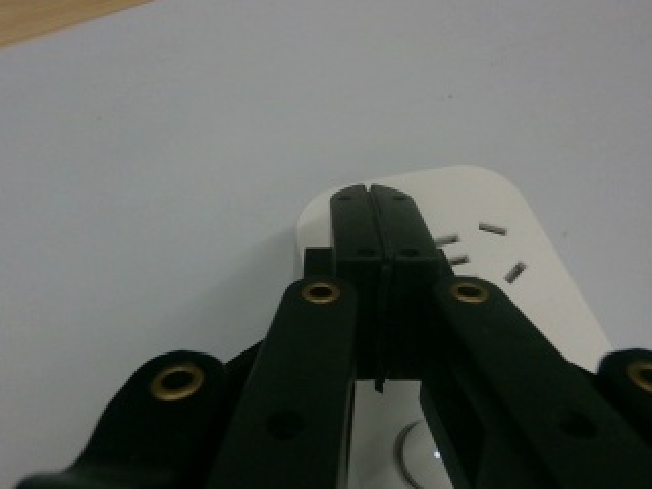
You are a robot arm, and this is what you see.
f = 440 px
Give the depth of the spot at pixel <406, 439> relative to the camera. Use centimeters. Return JSON.
Answer:
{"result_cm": 8.9}
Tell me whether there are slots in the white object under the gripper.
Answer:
Yes, there are.
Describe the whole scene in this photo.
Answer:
A black gripper with brass-ringed joints reaches in from the bottom of the view, its two fingers closed together. Beneath it, a white power strip or socket block with rounded corners rests on a plain, pale surface. A bit of light wood shows in the top left corner.
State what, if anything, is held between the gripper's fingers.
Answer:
Nothing appears to be held, as the fingers are closed against each other.
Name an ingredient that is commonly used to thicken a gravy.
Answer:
Flour or cornstarch
